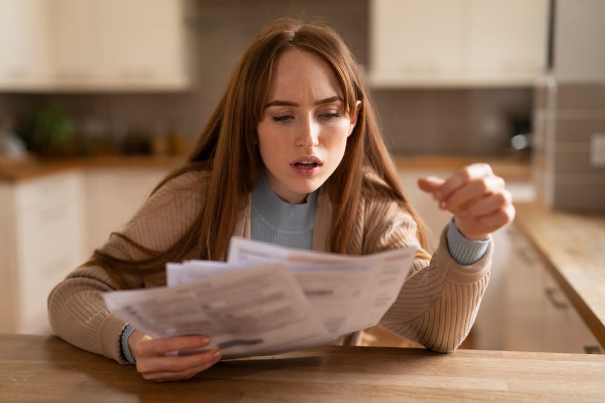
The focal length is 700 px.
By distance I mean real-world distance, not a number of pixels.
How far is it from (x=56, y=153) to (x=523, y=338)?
9.84 feet

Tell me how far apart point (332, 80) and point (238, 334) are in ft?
1.81

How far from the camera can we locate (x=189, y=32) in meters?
4.41

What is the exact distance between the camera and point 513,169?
3.83 meters

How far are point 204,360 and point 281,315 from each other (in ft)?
0.46

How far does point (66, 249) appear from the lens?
404 centimetres

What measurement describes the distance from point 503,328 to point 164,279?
8.47ft

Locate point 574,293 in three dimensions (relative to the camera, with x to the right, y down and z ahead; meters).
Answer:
(0.61, 0.21, 1.59)

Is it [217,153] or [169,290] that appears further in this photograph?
[217,153]

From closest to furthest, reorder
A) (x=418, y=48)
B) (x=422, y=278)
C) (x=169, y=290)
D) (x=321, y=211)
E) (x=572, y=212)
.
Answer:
(x=169, y=290) < (x=422, y=278) < (x=321, y=211) < (x=572, y=212) < (x=418, y=48)

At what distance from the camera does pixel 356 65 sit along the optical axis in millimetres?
1427

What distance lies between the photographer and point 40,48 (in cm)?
418

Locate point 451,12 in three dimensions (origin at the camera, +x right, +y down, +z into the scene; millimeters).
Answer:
(842, -1069, 3980)

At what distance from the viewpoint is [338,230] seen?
145 centimetres

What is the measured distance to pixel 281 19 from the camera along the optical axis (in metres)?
1.46

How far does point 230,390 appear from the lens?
0.98m

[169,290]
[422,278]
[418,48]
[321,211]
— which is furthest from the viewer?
[418,48]

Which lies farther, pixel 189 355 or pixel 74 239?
pixel 74 239

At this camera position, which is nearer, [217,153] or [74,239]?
[217,153]

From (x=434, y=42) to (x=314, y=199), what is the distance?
2.75m

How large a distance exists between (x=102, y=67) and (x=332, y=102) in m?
3.31

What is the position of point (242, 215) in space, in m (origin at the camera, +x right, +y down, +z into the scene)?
(-0.12, 0.03, 1.43)

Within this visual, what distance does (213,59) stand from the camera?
15.3ft
